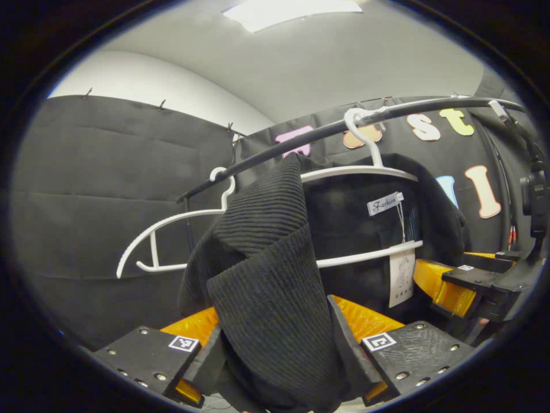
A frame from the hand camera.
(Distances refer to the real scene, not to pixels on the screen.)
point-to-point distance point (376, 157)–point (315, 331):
19.7 centimetres
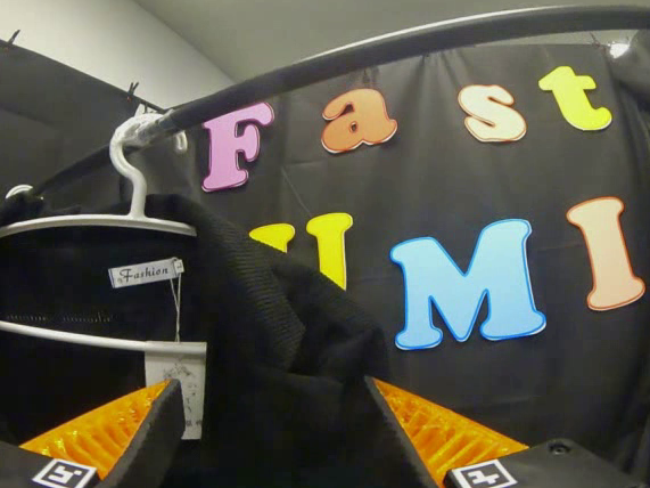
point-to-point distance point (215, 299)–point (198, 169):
103.1 centimetres
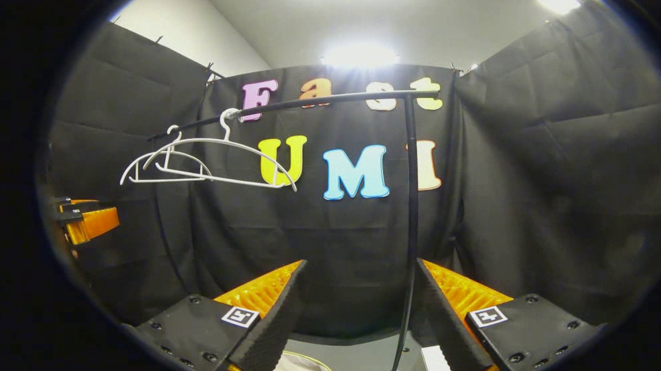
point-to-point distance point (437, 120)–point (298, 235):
102.4 centimetres
